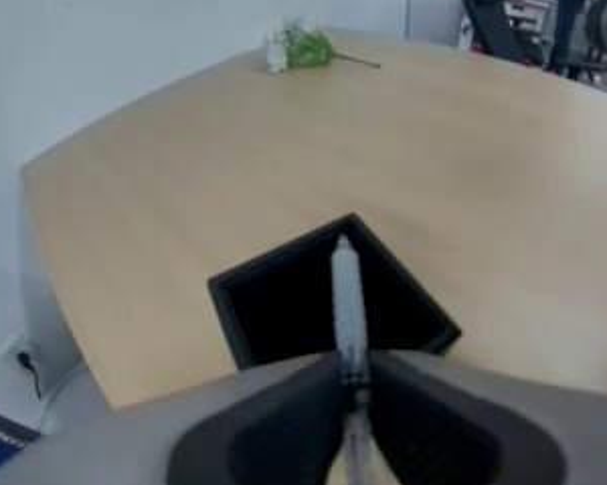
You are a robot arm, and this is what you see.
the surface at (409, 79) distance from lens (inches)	22
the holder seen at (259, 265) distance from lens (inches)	6
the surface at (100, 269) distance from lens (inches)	13
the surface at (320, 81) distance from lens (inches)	23
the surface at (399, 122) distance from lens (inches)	18
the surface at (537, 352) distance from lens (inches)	8
